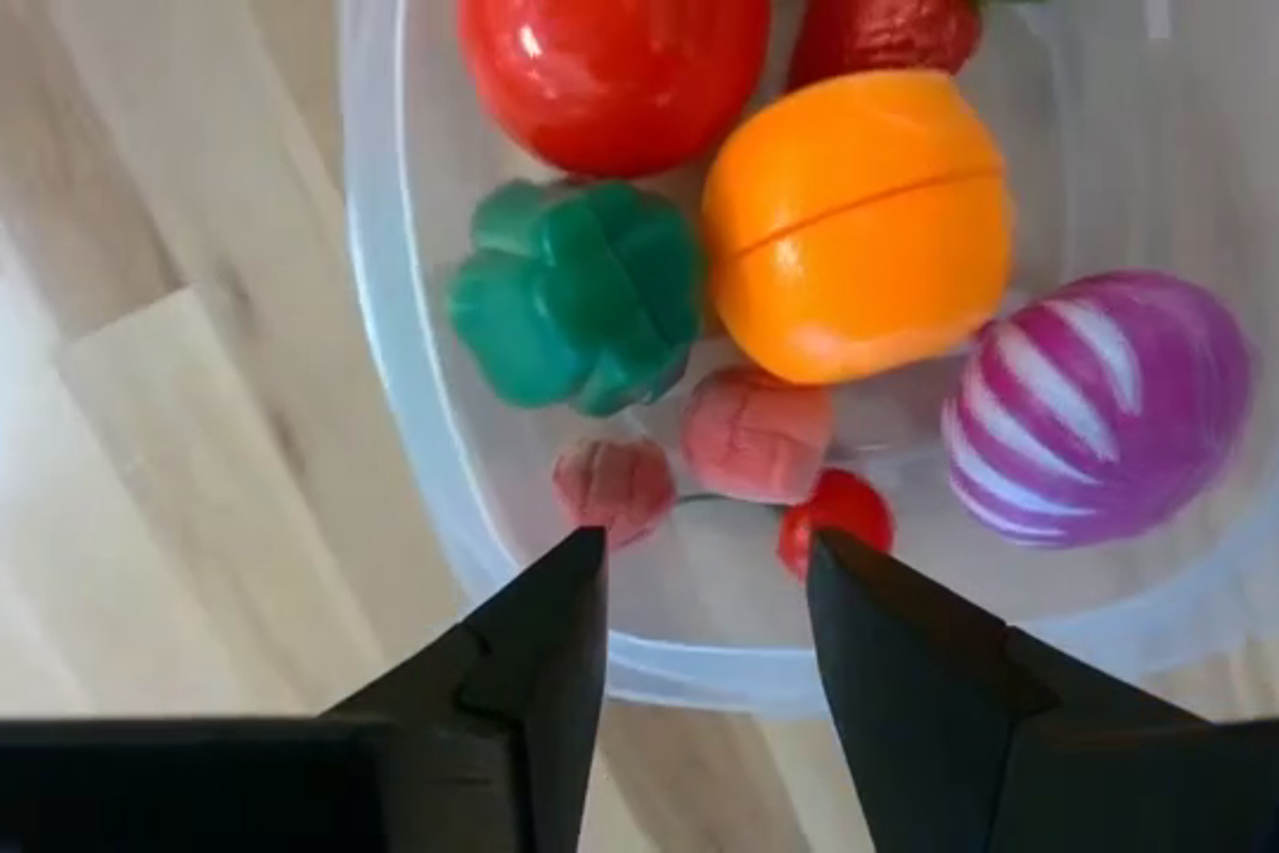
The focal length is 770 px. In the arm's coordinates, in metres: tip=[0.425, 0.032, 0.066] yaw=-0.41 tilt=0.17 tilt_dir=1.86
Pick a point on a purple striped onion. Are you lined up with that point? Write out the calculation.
Purple striped onion: at (1097, 403)
Going straight down, the gripper lands at: (728, 480)
Offset right in the image ≈ 0.059 m
Offset up in the image ≈ 0.020 m
Image right, in the arm's axes = (cos(yaw), sin(yaw)) = (cos(-0.41), sin(-0.41)) = (0.917, -0.399)
Image up, in the arm's axes = (-sin(yaw), cos(yaw)) = (0.399, 0.917)
Move = offset right · image right + offset up · image up = 0.059 · (0.917, -0.399) + 0.020 · (0.399, 0.917) = (0.062, -0.005) m
Goal = tip + move = (0.425, 0.032) + (0.062, -0.005) = (0.487, 0.027) m
Length of the move = √(0.062² + (-0.005)²) = 0.062 m
Lined up (within 0.02 m)? 0.062 ≥ 0.02, so no
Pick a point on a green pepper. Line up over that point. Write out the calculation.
Green pepper: at (581, 294)
Going straight down, the gripper lands at: (728, 480)
Offset right in the image ≈ -0.023 m
Offset up in the image ≈ 0.038 m
Image right, in the arm's axes = (cos(yaw), sin(yaw)) = (cos(-0.41), sin(-0.41)) = (0.917, -0.399)
Image up, in the arm's axes = (-sin(yaw), cos(yaw)) = (0.399, 0.917)
Move = offset right · image right + offset up · image up = -0.023 · (0.917, -0.399) + 0.038 · (0.399, 0.917) = (-0.006, 0.044) m
Goal = tip + move = (0.425, 0.032) + (-0.006, 0.044) = (0.419, 0.076) m
Length of the move = √((-0.006)² + 0.044²) = 0.044 m
Lined up before the move (within 0.02 m)? 0.044 ≥ 0.02, so no
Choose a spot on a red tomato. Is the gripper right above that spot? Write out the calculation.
Red tomato: at (612, 74)
Going straight down, the gripper lands at: (728, 480)
Offset right in the image ≈ -0.019 m
Offset up in the image ≈ 0.071 m
Image right, in the arm's axes = (cos(yaw), sin(yaw)) = (cos(-0.41), sin(-0.41)) = (0.917, -0.399)
Image up, in the arm's axes = (-sin(yaw), cos(yaw)) = (0.399, 0.917)
Move = offset right · image right + offset up · image up = -0.019 · (0.917, -0.399) + 0.071 · (0.399, 0.917) = (0.011, 0.073) m
Goal = tip + move = (0.425, 0.032) + (0.011, 0.073) = (0.436, 0.105) m
Length of the move = √(0.011² + 0.073²) = 0.074 m
Lined up (within 0.02 m)? 0.074 ≥ 0.02, so no
